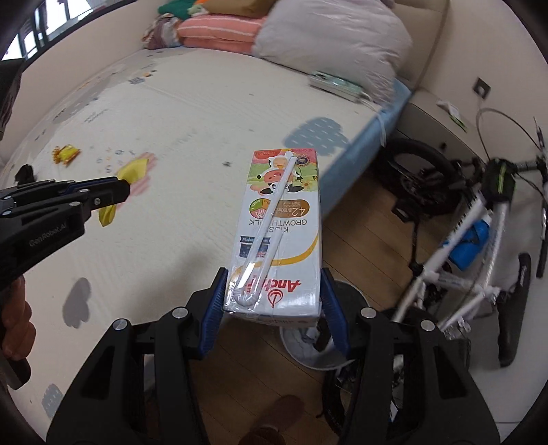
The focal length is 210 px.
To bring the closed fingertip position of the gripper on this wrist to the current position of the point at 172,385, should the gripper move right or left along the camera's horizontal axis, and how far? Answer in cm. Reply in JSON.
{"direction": "left", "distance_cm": 2.9}

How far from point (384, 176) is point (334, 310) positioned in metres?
0.977

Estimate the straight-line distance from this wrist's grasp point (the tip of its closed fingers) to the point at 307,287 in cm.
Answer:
3.7

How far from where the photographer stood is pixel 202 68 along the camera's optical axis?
0.572 meters

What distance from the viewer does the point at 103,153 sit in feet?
1.194

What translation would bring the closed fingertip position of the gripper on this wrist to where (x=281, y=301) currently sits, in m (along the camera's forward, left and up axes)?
(-0.035, -0.003, -0.002)

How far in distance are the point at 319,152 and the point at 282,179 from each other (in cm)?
25.6

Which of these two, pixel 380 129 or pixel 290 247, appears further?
pixel 380 129

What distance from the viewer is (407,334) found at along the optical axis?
0.207ft

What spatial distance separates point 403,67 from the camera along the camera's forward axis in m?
0.631

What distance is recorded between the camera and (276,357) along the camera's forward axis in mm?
603

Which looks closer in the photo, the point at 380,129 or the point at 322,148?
the point at 322,148

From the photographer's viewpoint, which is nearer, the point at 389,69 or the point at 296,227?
the point at 296,227

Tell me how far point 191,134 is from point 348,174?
0.352 meters

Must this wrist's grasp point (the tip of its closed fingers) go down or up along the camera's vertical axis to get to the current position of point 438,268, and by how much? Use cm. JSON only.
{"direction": "down", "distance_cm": 10.4}

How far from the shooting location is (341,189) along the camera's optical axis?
0.491m

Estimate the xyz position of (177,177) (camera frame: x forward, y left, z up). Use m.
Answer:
(0.328, 0.162, 0.073)

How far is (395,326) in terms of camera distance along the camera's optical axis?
6.8 centimetres

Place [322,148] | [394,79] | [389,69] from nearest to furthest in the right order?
[322,148] < [389,69] < [394,79]

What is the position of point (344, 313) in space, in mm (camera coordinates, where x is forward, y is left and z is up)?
(77, -29, -38)

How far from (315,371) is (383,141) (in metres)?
0.757

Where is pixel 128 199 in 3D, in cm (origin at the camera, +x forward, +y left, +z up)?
(30.5, 25.3, 3.7)

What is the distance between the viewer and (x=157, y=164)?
0.342 meters

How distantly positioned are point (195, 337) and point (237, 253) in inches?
2.10

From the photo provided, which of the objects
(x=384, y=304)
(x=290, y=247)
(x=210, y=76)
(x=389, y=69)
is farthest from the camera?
(x=384, y=304)

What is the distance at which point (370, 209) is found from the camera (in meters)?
0.894

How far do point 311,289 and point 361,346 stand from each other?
0.128 feet
